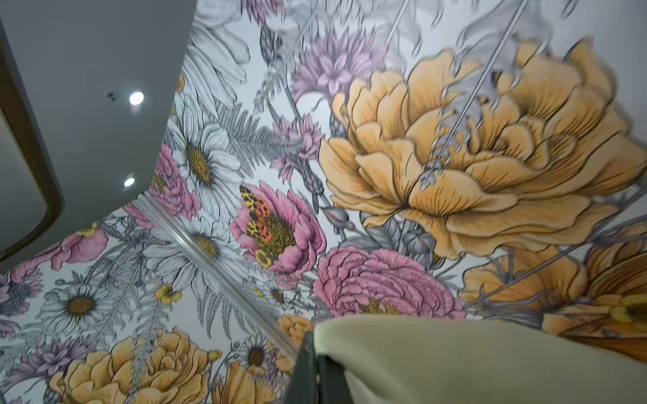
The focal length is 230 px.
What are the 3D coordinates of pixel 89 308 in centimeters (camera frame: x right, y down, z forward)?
(-57.2, 22.7, 56.6)

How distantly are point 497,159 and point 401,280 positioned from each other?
0.879ft

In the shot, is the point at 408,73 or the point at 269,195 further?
the point at 269,195

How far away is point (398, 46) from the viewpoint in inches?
10.11

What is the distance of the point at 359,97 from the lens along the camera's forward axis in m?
0.31

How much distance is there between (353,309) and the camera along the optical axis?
58.6 cm

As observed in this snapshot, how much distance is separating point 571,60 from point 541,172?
0.11 metres

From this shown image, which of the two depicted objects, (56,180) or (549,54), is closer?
(549,54)

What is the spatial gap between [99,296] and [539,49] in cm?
92.5

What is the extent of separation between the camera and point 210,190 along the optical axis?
0.58m

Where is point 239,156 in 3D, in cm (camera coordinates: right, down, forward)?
(-16.3, -10.8, 47.1)

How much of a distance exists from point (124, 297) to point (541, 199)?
2.940 ft

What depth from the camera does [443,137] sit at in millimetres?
286

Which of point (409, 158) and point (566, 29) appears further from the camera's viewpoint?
point (409, 158)

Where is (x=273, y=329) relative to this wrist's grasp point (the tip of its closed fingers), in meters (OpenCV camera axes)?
(-0.162, 0.352, 0.736)

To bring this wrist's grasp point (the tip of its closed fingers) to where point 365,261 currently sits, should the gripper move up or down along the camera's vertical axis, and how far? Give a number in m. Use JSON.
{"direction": "down", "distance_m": 0.047}

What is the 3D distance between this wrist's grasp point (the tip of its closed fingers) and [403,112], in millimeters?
283

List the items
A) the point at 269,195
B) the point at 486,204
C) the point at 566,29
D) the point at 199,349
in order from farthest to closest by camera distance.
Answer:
the point at 199,349 → the point at 269,195 → the point at 486,204 → the point at 566,29

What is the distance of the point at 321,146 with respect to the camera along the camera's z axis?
373 mm

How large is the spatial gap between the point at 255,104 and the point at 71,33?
1648 mm

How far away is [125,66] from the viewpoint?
151.4cm

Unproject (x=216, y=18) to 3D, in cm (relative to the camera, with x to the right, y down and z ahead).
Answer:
(-15.1, -27.0, 33.8)

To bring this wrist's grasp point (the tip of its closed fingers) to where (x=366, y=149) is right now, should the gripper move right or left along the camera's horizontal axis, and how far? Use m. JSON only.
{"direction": "right", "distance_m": 0.075}

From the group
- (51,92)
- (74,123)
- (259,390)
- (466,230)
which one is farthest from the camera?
(74,123)

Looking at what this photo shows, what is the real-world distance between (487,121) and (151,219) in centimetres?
87.3

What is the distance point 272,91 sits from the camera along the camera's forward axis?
359 mm

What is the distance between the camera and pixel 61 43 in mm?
1223
